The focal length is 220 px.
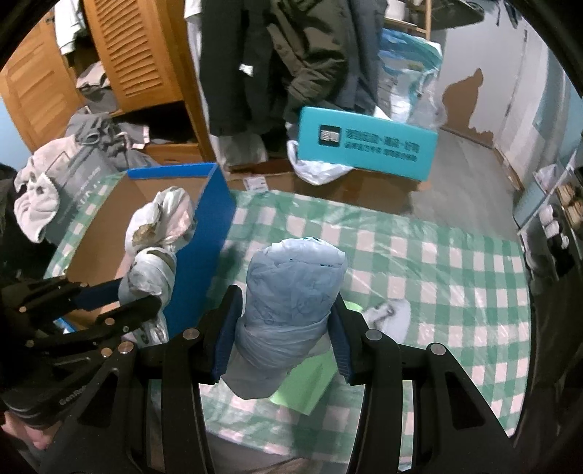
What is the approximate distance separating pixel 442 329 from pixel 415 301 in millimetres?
69

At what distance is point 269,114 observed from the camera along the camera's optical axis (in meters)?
0.54

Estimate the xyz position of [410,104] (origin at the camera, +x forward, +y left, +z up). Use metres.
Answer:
(0.413, -0.312, 0.320)

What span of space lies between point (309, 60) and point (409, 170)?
1.161ft

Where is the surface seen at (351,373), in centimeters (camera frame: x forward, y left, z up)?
(6.1, -2.3, -4.5)

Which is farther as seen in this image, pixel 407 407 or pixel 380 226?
pixel 380 226

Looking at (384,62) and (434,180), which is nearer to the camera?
(384,62)

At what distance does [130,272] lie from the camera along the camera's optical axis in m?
0.13

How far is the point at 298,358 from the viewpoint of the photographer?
0.10 m

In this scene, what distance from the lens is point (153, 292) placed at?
133 millimetres

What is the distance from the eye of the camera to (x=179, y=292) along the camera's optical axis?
23.8 centimetres

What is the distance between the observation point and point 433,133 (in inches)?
15.90

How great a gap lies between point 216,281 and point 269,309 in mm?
254

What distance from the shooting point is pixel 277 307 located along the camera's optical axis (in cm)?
8.9

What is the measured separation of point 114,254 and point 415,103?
74.4 cm

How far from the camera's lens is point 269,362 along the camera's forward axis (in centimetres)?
9.2

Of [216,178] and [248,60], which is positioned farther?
[248,60]
